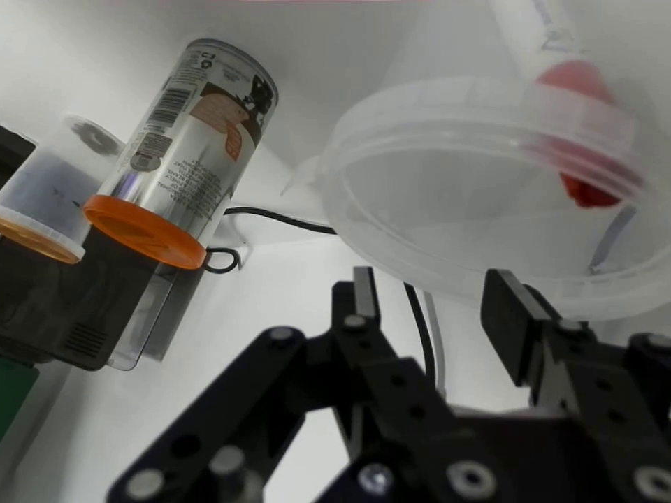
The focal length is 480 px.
Need the closer of the spot at pixel (235, 274) and the spot at pixel (312, 323) to the camera. Answer in a sentence.
=> For the spot at pixel (235, 274) versus the spot at pixel (312, 323), closer to the camera is the spot at pixel (312, 323).
From where the camera sits, does the spot at pixel (214, 83) lie nearer than the spot at pixel (8, 37)?
=> yep
Which of these two is further from the camera: the spot at pixel (178, 135), the spot at pixel (115, 314)? Answer in a sentence.
=> Of the spot at pixel (178, 135) and the spot at pixel (115, 314), the one with the larger depth is the spot at pixel (115, 314).
